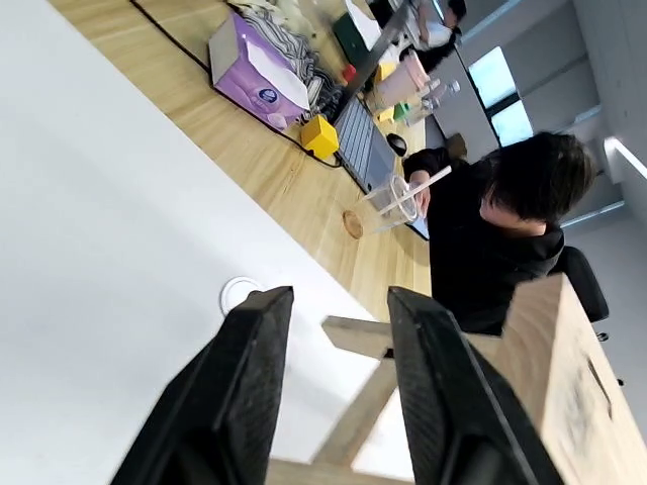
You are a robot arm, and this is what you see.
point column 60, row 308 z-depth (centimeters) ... 21
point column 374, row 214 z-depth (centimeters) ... 56
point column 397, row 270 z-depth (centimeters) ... 71
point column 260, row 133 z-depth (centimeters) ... 49
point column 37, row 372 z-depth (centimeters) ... 19
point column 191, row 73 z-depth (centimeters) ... 42
